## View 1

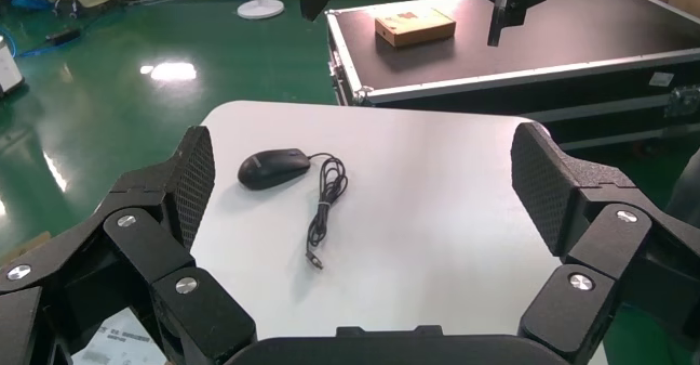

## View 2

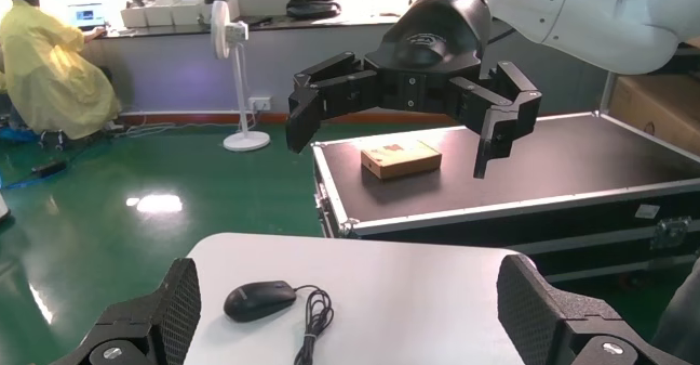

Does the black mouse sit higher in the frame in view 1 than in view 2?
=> yes
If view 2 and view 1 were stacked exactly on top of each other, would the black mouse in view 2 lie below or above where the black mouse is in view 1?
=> below
